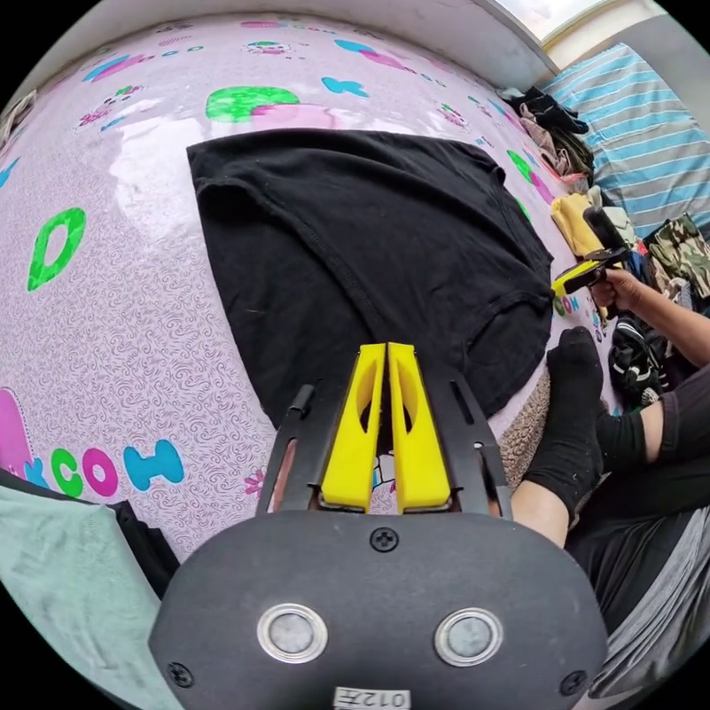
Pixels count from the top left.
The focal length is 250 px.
**Which of these two is further from the camera: the spot at (166, 322), the spot at (352, 473)?**
the spot at (166, 322)

**Is the spot at (489, 397) further back in the scene than the spot at (275, 313)? Answer yes or no.**
yes

**Of the spot at (159, 403) and the spot at (418, 219), is the latter farther from the camera? Answer yes or no.**
yes

